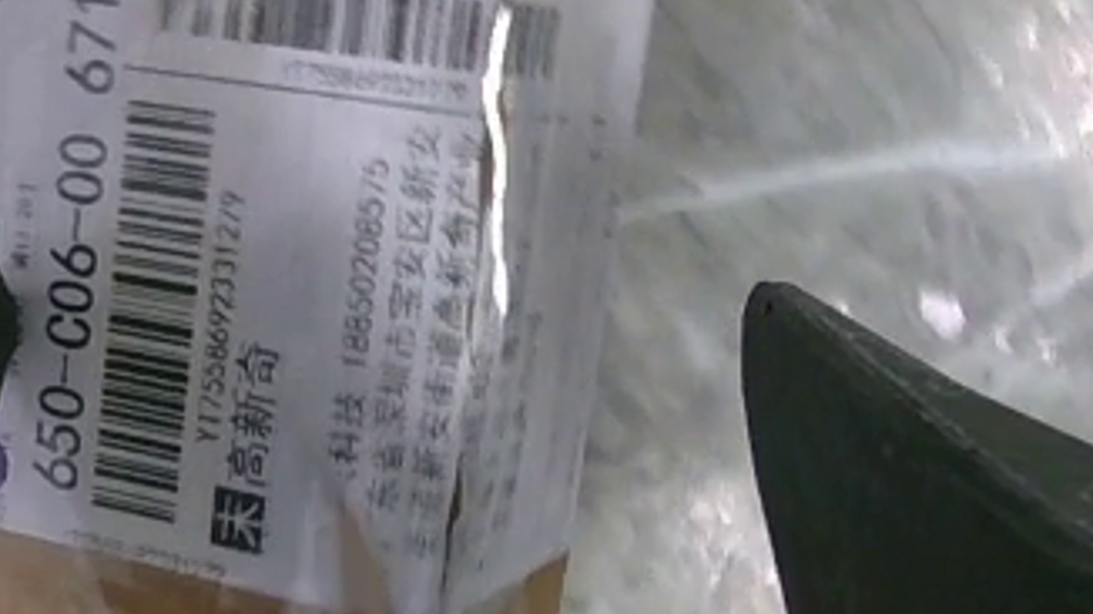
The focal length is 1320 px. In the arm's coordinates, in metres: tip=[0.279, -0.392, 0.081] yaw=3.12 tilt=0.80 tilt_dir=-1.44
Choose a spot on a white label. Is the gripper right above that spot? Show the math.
White label: at (219, 135)
Going straight down, the gripper lands at: (369, 308)
Gap right in the image ≈ -0.015 m
Gap up in the image ≈ 0.021 m
Image right, in the arm's axes = (cos(yaw), sin(yaw)) = (cos(3.12), sin(3.12)) = (-1.000, 0.022)
Image up, in the arm's axes = (-sin(yaw), cos(yaw)) = (-0.022, -1.000)
Move = gap right × image right + gap up × image up = -0.015 × (-1.000, 0.022) + 0.021 × (-0.022, -1.000) = (0.015, -0.021) m
New position = tip + move = (0.279, -0.392) + (0.015, -0.021) = (0.294, -0.413) m
Distance to move = √(0.015² + (-0.021)²) = 0.026 m
Lined up (within 0.02 m)? 0.026 ≥ 0.02, so no
